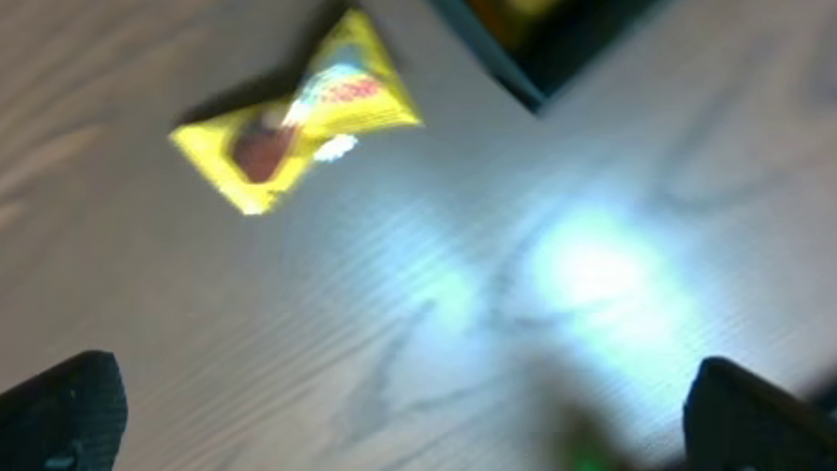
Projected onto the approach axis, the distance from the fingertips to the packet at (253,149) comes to 177 millimetres.
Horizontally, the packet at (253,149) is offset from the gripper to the left.
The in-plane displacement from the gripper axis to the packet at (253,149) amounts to 65 millimetres to the left and 39 millimetres down.
